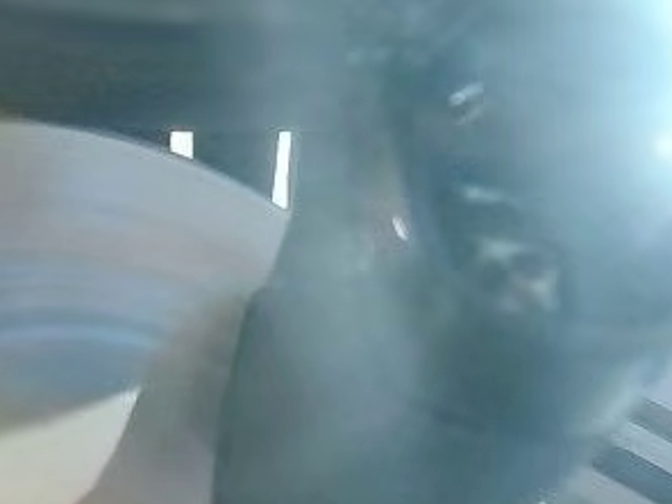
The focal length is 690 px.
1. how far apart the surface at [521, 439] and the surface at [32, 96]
6.8 cm
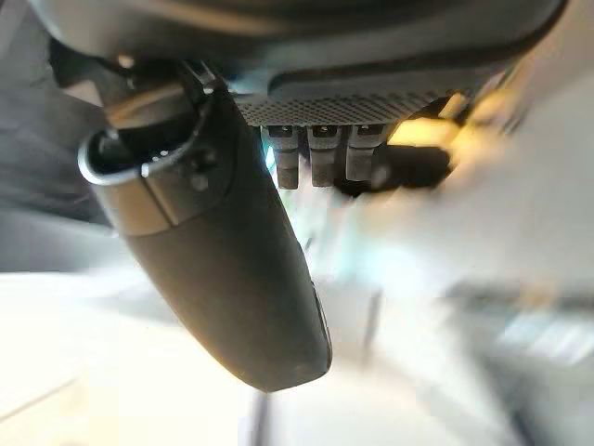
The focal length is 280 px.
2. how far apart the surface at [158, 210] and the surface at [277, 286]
3.3 cm
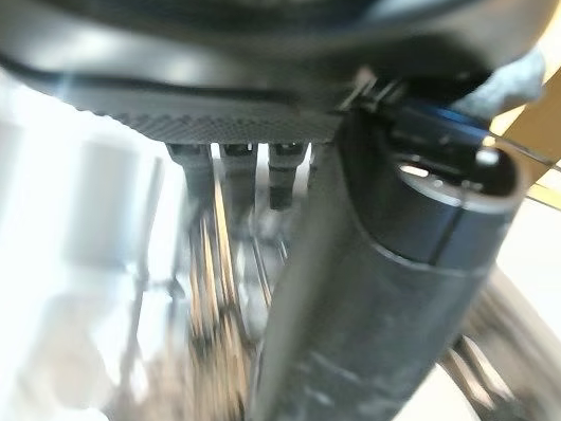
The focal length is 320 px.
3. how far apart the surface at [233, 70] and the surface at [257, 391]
8.5 cm
